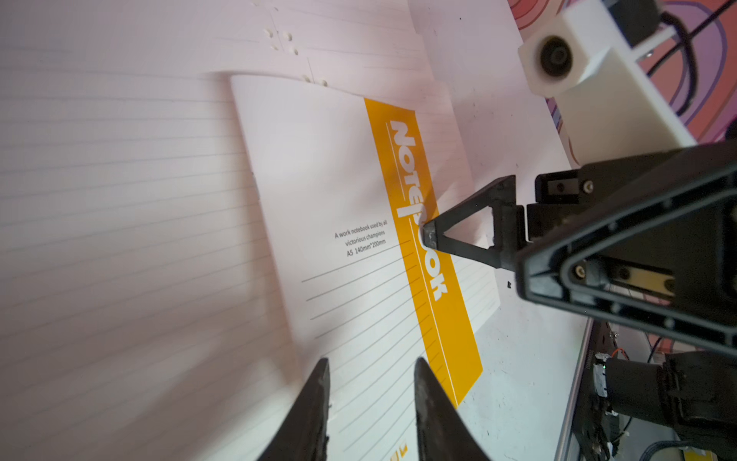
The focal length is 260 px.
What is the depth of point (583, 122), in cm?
14.6
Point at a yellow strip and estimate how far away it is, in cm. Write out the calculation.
Location: (443, 320)
Endpoints: (388, 105), (464, 396)
Size in pixels = √((464 − 388)² + (396 − 105)²) = 301 px
Physical size ≈ 21.9 cm
Distance = focal length × physical size ÷ size in pixels = 260 × 21.9 ÷ 301 = 18.9 cm
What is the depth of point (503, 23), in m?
0.401
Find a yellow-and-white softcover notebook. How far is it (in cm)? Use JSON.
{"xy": [374, 304], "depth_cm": 15.8}
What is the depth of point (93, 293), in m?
0.090
